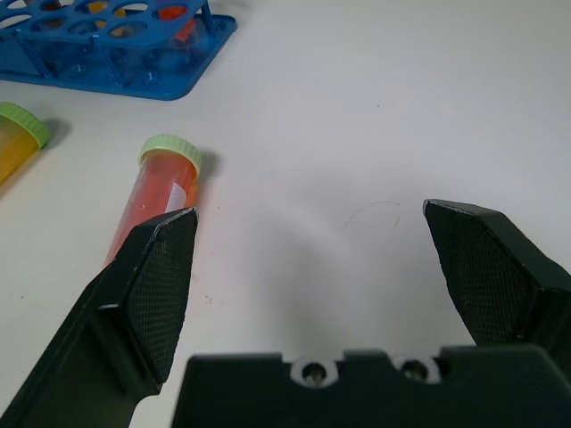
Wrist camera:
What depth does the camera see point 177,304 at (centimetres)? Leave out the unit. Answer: 8.2
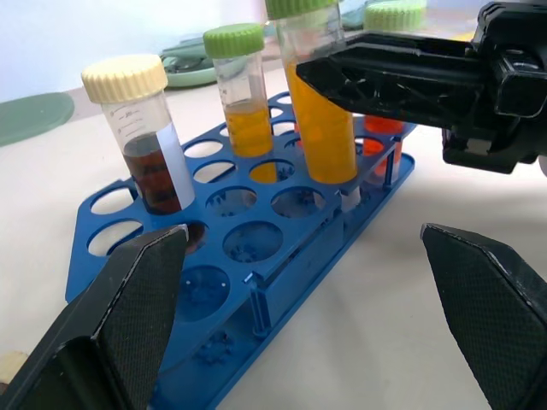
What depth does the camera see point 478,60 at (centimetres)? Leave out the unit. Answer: 12.1
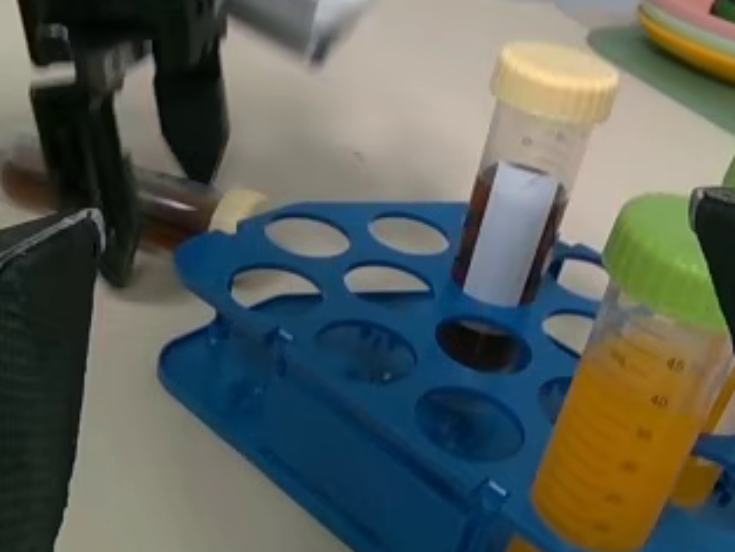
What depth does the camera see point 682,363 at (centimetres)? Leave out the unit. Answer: 17.9
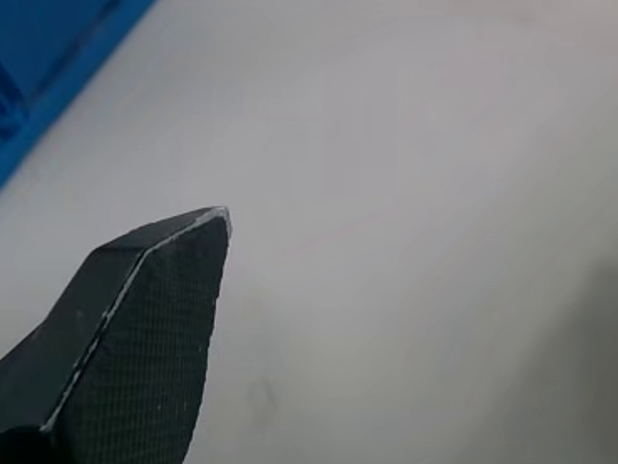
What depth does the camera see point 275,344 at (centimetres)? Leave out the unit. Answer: 10.8
